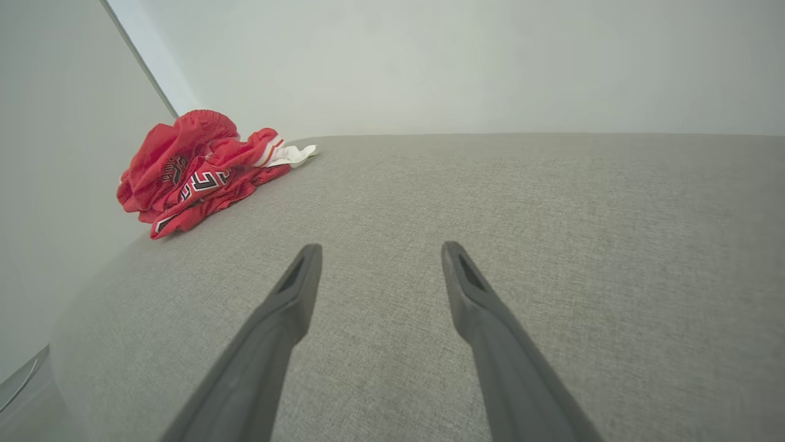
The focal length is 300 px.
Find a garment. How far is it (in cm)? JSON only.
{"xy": [196, 169], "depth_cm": 37.4}
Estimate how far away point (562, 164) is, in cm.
27.3
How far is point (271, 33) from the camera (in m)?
0.653
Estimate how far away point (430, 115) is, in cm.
58.7
